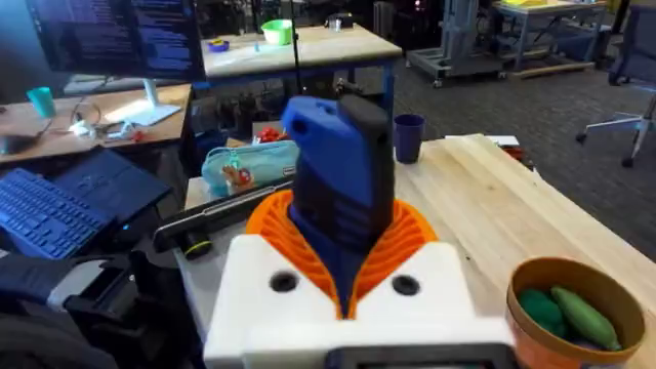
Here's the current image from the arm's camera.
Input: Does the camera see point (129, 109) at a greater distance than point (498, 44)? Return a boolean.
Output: false
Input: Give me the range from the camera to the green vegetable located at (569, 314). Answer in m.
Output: Roughly 0.45 m from the viewpoint.
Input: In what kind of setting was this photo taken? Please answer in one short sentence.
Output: The photo shows an indoor workspace with wooden-topped tables and computer equipment.
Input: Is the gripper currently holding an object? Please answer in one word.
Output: Yes
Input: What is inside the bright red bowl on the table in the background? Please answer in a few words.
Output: That bowl is bright green, not red.
